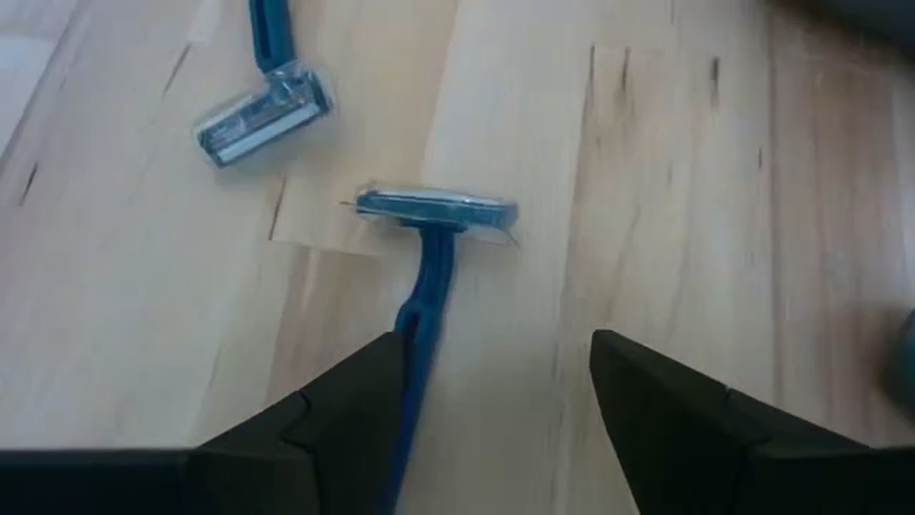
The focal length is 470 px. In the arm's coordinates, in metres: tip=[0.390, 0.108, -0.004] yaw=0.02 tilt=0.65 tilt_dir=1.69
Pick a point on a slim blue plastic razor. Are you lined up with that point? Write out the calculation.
Slim blue plastic razor: at (423, 272)
Spot straight below the gripper: (503, 347)
Gap right in the image: about -0.020 m
Gap up in the image: about 0.019 m
Image right, in the arm's axes = (cos(yaw), sin(yaw)) = (cos(0.02), sin(0.02)) = (1.000, 0.020)
Image up, in the arm's axes = (-sin(yaw), cos(yaw)) = (-0.020, 1.000)
Move = gap right * image right + gap up * image up = -0.020 * (1.000, 0.020) + 0.019 * (-0.020, 1.000) = (-0.020, 0.019) m
Target = tip + move = (0.390, 0.108) + (-0.020, 0.019) = (0.370, 0.127) m
Distance to move = sqrt((-0.020)^2 + 0.019^2) = 0.028 m
Lined up (within 0.02 m)? 0.028 >= 0.02, so no
